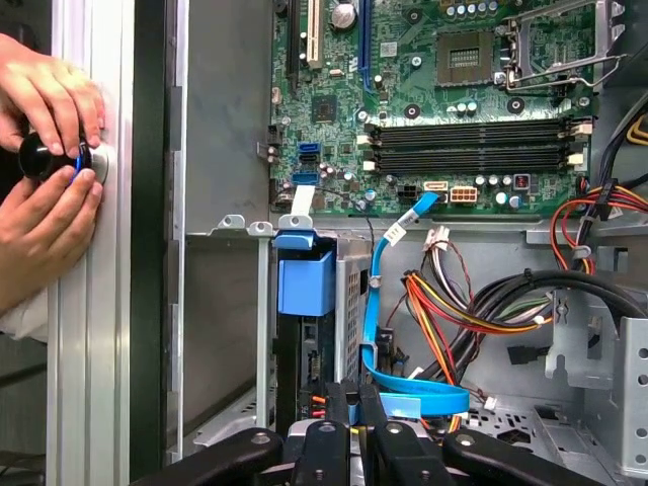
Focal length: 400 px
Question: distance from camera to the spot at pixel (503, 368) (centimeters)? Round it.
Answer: About 31 centimeters.

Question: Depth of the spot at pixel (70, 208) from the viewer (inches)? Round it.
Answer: The camera is 15 inches from the spot at pixel (70, 208).

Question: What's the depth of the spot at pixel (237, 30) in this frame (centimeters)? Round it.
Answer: Roughly 29 centimeters from the viewpoint.

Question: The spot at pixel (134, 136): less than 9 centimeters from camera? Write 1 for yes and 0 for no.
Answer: 0

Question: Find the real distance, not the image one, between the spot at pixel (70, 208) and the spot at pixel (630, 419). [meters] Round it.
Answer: 0.44 meters or so.

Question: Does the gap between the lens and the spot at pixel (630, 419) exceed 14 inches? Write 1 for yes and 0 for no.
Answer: 0

